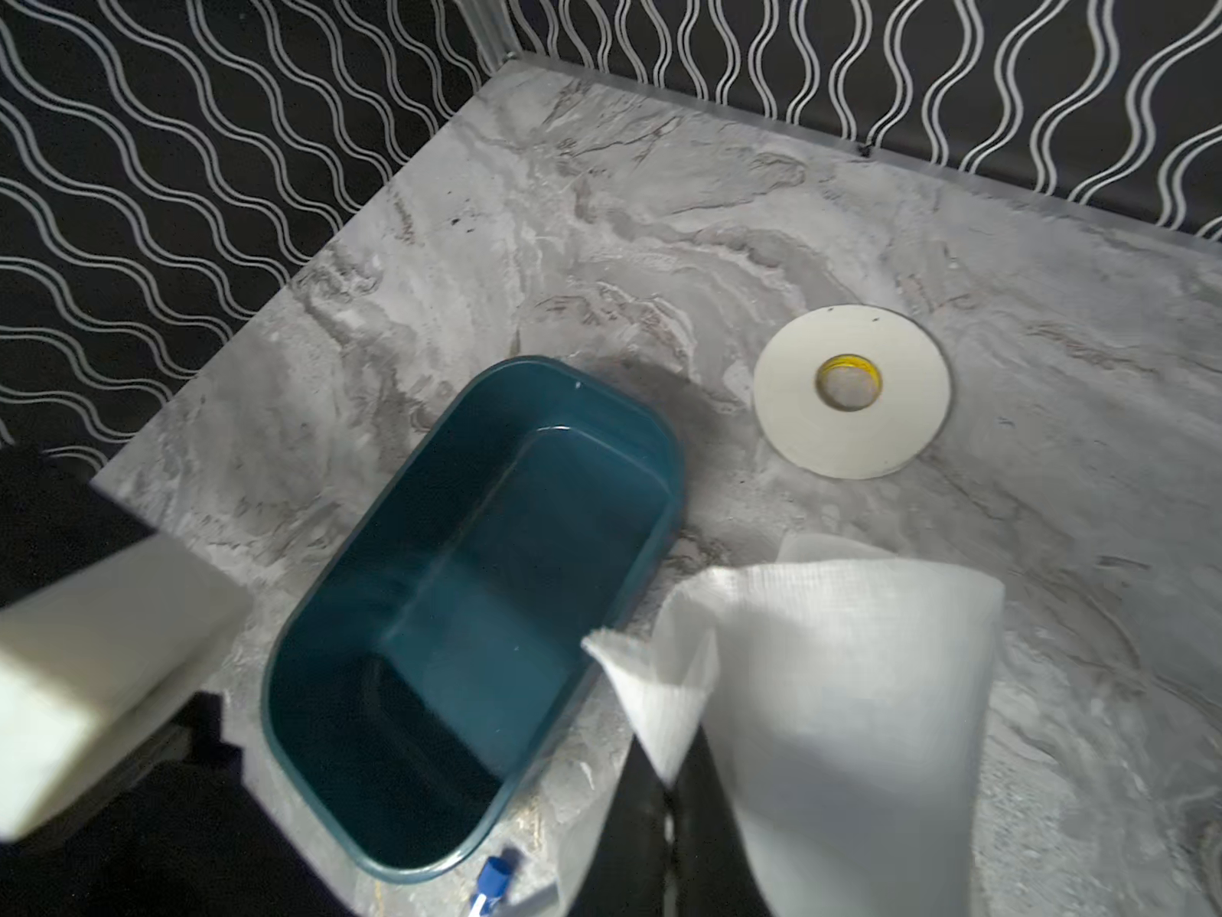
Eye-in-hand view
Which lateral direction should the white tape roll at (849, 371) be displaced in so that it is horizontally centred in the frame, the camera remaining stationary?
Left.
Is the white tape roll at (849, 371) narrow enough for the robot's fingers, which open to 5 cm? (Y/N)
N.
Seen from the wrist camera, is moving the white tape roll at (849, 371) toward the blue cap at (493, 882) a move to the right or to the left?
Left.
